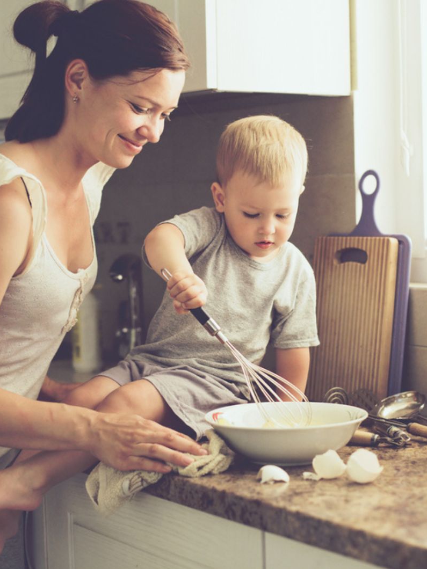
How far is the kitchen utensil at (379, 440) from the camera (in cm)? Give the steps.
Endpoints: (350, 437), (410, 441)
True size ~ 9.0 cm
Apparent size = sqrt((410 - 350)**2 + (441 - 437)**2) = 60 px
Focal length ~ 870 px
Distance from the camera = focal length * true size / apparent size = 870 * 9.0 / 60 = 130.5 cm
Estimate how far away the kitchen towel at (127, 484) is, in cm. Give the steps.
Endpoints: (87, 494), (226, 444)
True size ~ 20.4 cm
Apparent size = sqrt((226 - 87)**2 + (494 - 444)**2) = 148 px
Distance from the camera = focal length * true size / apparent size = 870 * 20.4 / 148 = 119.9 cm
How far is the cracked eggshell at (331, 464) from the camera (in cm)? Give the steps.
Endpoints: (312, 465), (346, 465)
True size ~ 4.4 cm
Apparent size = 346 - 312 = 34 px
Distance from the camera = focal length * true size / apparent size = 870 * 4.4 / 34 = 112.6 cm
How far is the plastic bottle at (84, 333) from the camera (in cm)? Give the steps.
Endpoints: (87, 294), (92, 373)
True size ~ 18.8 cm
Apparent size = sqrt((92 - 87)**2 + (373 - 294)**2) = 79 px
Distance from the camera = focal length * true size / apparent size = 870 * 18.8 / 79 = 207.0 cm
